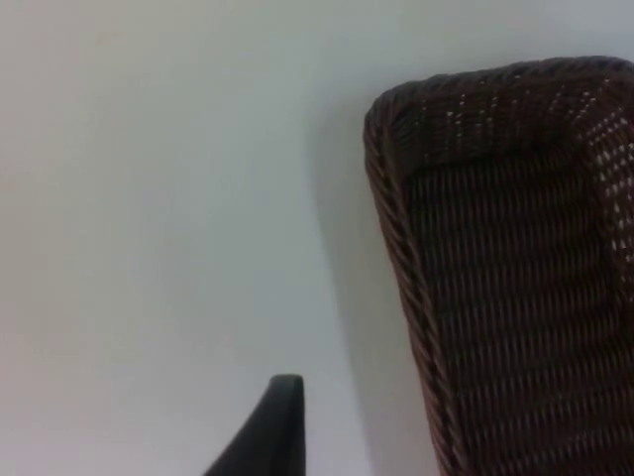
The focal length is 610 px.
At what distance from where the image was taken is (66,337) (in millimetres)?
371

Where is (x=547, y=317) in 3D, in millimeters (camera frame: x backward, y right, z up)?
(-403, 149, -45)

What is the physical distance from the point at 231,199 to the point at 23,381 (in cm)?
16.6

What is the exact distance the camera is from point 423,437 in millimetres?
384

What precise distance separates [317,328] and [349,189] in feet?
0.322

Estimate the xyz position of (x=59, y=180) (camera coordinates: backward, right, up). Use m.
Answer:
(-0.394, -0.168, 0.044)

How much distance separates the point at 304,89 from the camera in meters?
0.432

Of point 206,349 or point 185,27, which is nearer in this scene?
point 206,349

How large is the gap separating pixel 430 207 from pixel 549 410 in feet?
0.494

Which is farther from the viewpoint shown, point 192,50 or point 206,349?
point 192,50

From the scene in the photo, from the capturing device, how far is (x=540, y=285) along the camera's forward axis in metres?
0.408

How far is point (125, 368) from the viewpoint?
371 millimetres

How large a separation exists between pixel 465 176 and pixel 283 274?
14.3cm

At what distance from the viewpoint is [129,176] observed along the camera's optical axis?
1.315ft

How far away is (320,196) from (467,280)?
113 mm

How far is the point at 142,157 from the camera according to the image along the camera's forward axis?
1.330 ft

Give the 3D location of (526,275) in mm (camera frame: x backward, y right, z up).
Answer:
(-408, 137, -18)

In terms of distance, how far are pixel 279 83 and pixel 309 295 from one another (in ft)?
0.500

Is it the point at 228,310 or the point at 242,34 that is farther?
the point at 242,34

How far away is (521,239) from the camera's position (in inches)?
16.27

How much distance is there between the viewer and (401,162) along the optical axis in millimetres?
400
